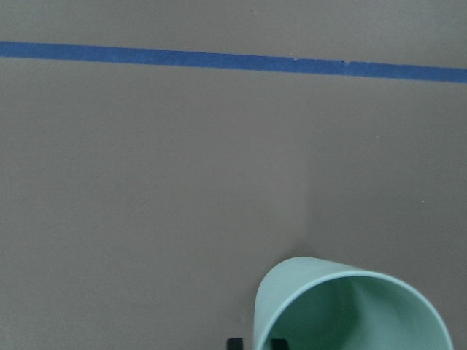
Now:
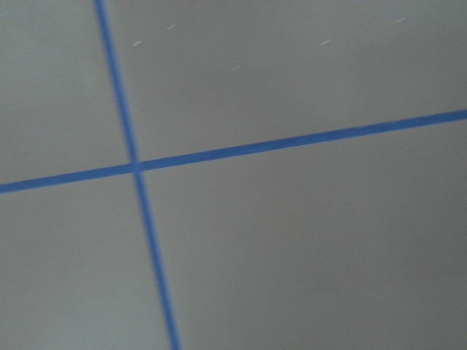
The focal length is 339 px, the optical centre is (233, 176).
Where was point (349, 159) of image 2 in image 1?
[178, 128]
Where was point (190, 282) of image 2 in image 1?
out of view
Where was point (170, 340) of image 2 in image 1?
out of view
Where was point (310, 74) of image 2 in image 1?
out of view
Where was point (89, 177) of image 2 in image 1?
out of view
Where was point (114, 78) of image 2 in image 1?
out of view
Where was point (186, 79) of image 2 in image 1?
out of view
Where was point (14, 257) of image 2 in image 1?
out of view
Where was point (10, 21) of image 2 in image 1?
out of view
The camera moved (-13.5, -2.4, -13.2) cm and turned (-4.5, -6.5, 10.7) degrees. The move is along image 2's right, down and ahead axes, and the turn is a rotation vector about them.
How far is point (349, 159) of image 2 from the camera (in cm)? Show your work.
Same point in image 1: (178, 128)
Lens distortion: small
Without the rotation = (178, 128) rotated by (4.5, 6.5, -10.7) degrees = (206, 109)
Parallax in x = 206 − 349 = -143 px
Pixels from centre = 206 − 233 = -27 px
Depth = (focal length × move right − pixels from centre × move ahead) / parallax = (339 × (-13.5) − (-27) × (-13.2)) / (-143) = (-4576.5 − 356.4) / (-143) = -4932.9 / (-143) = 34.5 cm
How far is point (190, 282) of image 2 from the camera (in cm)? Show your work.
Same point in image 1: out of view, so can't triangulate
Depth ≈ 36.1 cm
